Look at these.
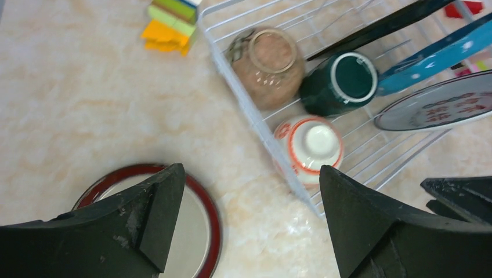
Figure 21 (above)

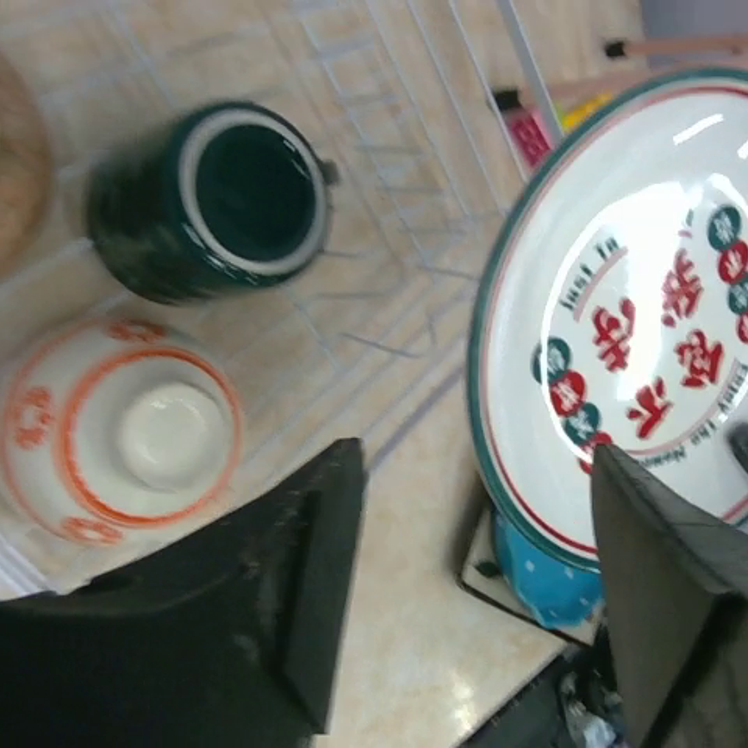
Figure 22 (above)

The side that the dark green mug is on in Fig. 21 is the right.
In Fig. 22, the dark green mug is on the left.
